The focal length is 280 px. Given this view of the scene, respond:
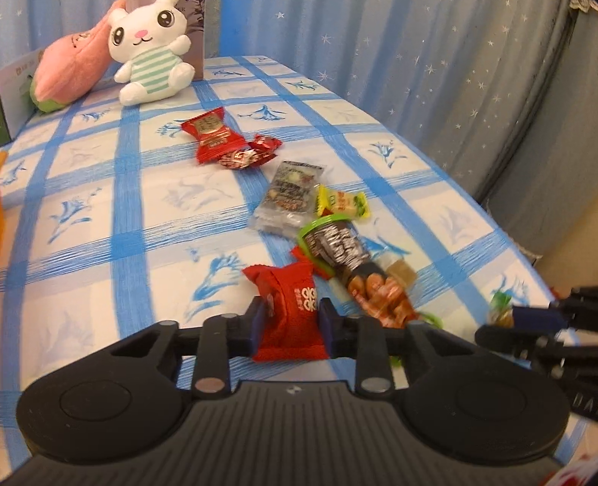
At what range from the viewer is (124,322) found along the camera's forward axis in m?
0.15

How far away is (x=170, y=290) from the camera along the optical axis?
0.17m

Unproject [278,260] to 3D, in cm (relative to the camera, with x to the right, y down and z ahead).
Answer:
(-1.5, 1.2, 20.2)

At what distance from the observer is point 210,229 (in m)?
0.21

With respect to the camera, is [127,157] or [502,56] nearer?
[127,157]

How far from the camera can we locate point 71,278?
0.524 feet

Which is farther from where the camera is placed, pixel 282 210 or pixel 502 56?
pixel 502 56

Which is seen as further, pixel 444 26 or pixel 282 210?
pixel 444 26

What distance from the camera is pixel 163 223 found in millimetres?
208

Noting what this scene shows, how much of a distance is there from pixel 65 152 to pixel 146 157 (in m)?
0.13

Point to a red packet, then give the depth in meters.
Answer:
(293, 310), 0.143 meters

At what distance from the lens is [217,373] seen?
0.07 meters

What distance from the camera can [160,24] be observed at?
26.8 centimetres

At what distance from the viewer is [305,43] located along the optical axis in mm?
588

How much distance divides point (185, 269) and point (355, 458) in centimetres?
17.1

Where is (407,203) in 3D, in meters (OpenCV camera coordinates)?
(0.110, -0.039, 0.269)

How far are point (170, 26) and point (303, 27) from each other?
406 millimetres

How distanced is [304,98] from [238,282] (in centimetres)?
33.6
